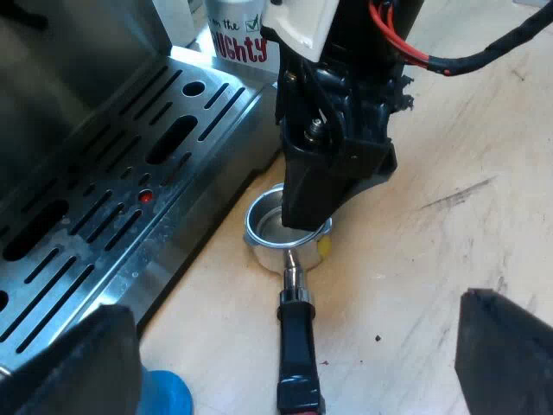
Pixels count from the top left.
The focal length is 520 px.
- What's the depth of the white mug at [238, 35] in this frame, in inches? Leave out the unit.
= 19
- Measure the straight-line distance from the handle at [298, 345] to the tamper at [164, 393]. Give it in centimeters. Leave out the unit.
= 9
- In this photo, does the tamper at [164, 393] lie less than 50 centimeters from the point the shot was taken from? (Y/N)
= Y
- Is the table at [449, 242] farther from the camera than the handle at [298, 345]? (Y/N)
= Y
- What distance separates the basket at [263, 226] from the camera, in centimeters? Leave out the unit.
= 39
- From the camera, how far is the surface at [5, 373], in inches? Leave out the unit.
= 12
